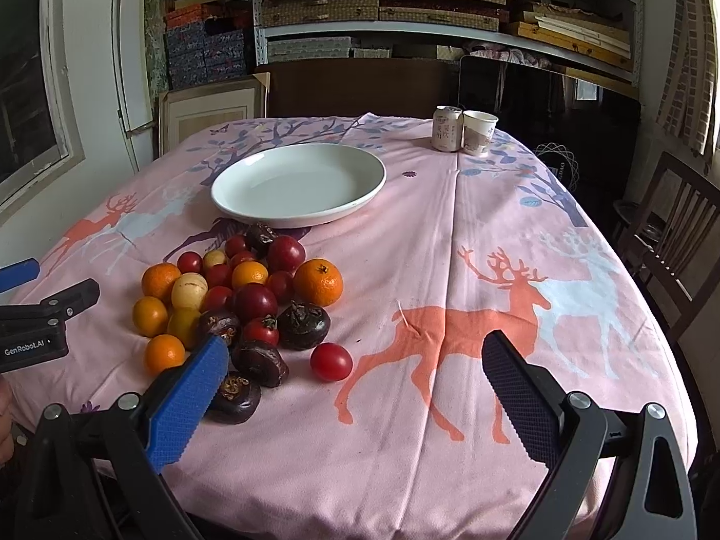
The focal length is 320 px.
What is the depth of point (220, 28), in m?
1.335
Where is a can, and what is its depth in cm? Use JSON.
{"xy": [447, 121], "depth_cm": 58.7}
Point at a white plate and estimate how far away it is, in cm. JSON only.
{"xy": [302, 184], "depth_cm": 48.6}
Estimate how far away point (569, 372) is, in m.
0.209
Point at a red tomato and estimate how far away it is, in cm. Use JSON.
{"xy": [330, 362], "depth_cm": 21.6}
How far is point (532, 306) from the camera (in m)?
0.277
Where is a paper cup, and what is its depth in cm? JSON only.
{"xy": [478, 123], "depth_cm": 56.0}
